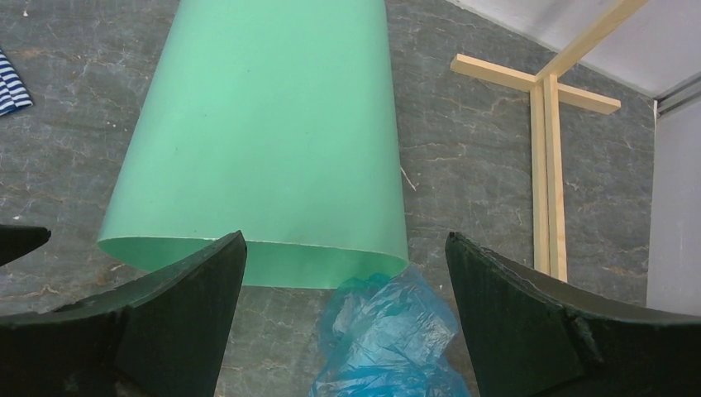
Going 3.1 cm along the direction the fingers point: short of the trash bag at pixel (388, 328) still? no
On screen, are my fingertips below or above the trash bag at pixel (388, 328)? above
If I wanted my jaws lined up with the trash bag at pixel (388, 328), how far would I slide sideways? right: 1.3 in
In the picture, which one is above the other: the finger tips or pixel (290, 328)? the finger tips
